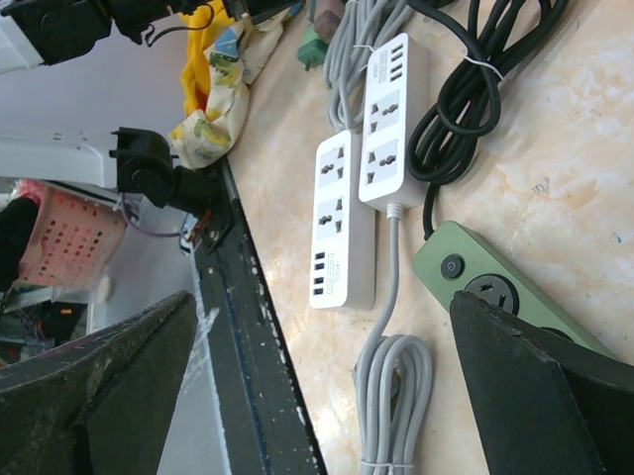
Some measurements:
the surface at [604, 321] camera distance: 22.2 centimetres
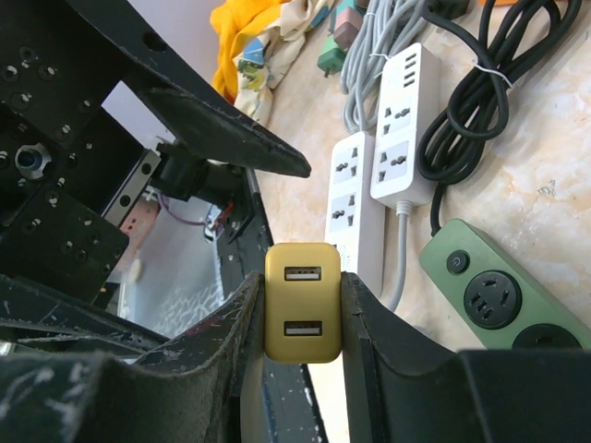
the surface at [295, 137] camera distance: 57.9 centimetres
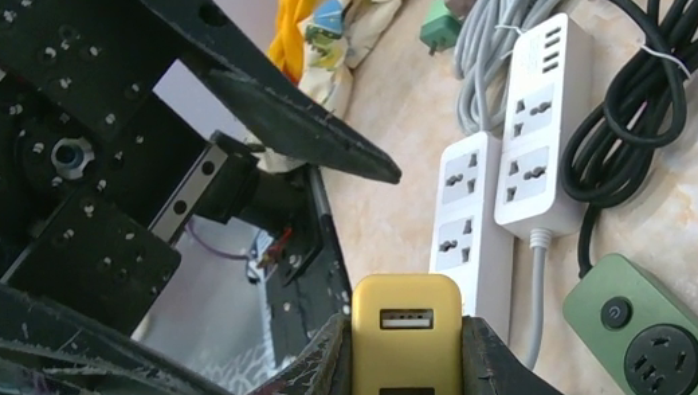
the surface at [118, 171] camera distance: 23.6 centimetres
